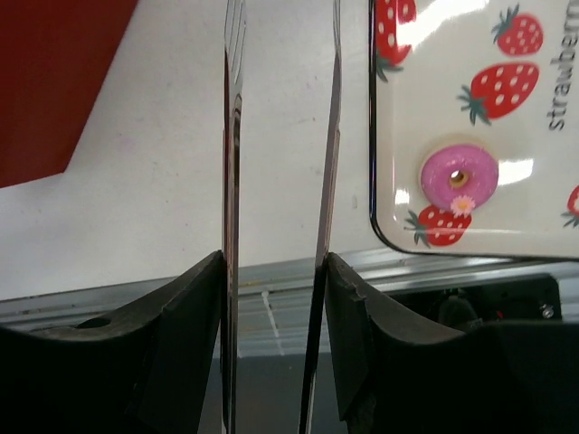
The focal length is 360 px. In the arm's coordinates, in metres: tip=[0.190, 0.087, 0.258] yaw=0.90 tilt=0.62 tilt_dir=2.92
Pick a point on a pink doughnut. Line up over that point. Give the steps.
Pink doughnut: at (460, 177)
Going straight down, the gripper lands at: (355, 164)
Gap right in the picture: about 0.099 m
Gap up in the picture: about -0.001 m
Picture right, in the arm's axes = (cos(yaw), sin(yaw)) = (cos(0.90), sin(0.90)) = (0.622, 0.783)
Picture up, in the arm's axes = (-sin(yaw), cos(yaw)) = (-0.783, 0.622)
Move = gap right * picture right + gap up * picture up = 0.099 * (0.622, 0.783) + (-0.001) * (-0.783, 0.622) = (0.062, 0.077) m
Target = tip + move = (0.190, 0.087) + (0.062, 0.077) = (0.252, 0.164) m
Distance to move = sqrt(0.062^2 + 0.077^2) = 0.099 m
Lined up before the move (within 0.02 m)? 0.099 >= 0.02, so no
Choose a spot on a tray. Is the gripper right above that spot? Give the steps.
Tray: at (407, 117)
Going straight down, the gripper lands at: (355, 164)
Gap right in the picture: about 0.048 m
Gap up in the picture: about 0.049 m
Picture right, in the arm's axes = (cos(yaw), sin(yaw)) = (cos(0.90), sin(0.90)) = (0.622, 0.783)
Picture up, in the arm's axes = (-sin(yaw), cos(yaw)) = (-0.783, 0.622)
Move = gap right * picture right + gap up * picture up = 0.048 * (0.622, 0.783) + 0.049 * (-0.783, 0.622) = (-0.009, 0.068) m
Target = tip + move = (0.190, 0.087) + (-0.009, 0.068) = (0.181, 0.155) m
Distance to move = sqrt((-0.009)^2 + 0.068^2) = 0.069 m
Lined up (within 0.02 m)? 0.069 >= 0.02, so no
